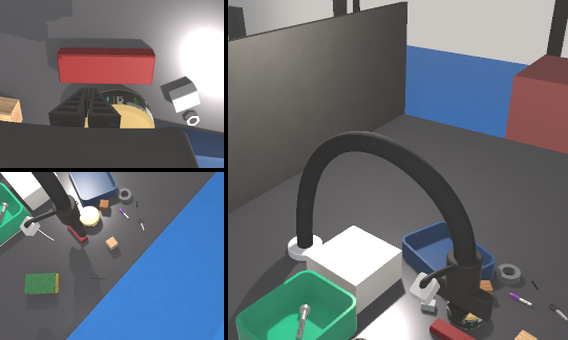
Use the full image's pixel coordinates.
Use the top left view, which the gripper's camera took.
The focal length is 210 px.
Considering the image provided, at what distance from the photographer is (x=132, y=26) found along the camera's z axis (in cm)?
19.9

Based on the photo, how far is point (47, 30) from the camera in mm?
201

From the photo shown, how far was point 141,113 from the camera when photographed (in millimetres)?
215

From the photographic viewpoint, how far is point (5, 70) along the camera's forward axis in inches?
8.90

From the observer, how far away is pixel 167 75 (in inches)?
9.00

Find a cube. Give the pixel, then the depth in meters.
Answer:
[4, 110], 0.227 meters

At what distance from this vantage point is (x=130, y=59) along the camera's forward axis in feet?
0.65

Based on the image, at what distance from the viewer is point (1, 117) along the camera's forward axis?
22.2cm

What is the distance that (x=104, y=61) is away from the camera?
198 mm

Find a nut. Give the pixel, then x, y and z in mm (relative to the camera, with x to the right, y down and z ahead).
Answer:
(193, 120), at (107, 48, 262)

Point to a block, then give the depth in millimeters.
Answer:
(105, 65), 200 millimeters
